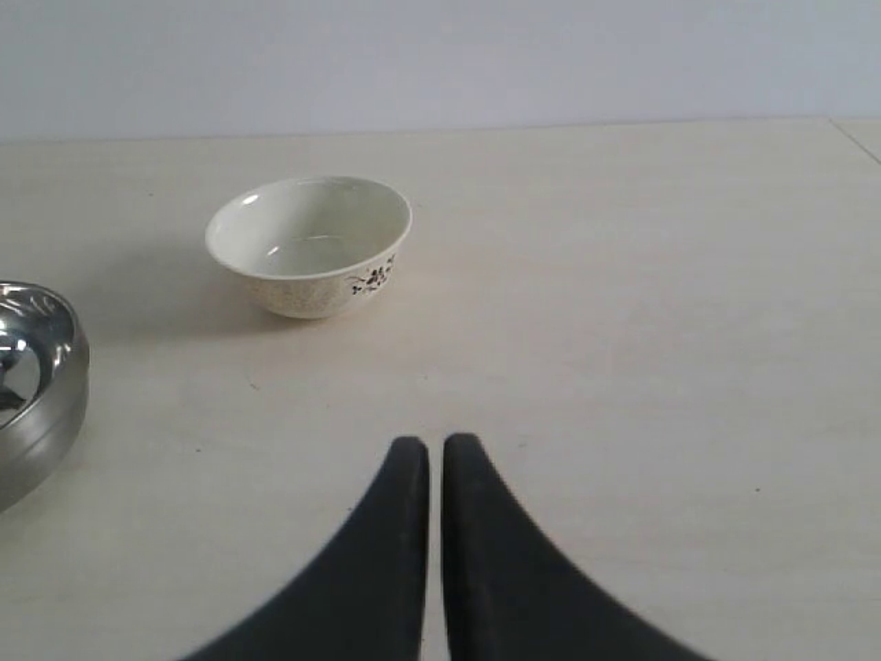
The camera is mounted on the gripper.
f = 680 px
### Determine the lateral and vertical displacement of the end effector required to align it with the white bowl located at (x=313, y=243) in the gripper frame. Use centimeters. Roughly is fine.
Go 8 cm to the left and 5 cm down.

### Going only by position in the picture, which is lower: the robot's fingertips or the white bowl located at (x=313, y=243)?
The robot's fingertips are lower in the picture.

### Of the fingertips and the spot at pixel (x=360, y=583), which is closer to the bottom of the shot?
The spot at pixel (x=360, y=583) is closer to the bottom edge than the fingertips.

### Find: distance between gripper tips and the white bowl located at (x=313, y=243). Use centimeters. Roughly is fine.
I estimate 37 cm.

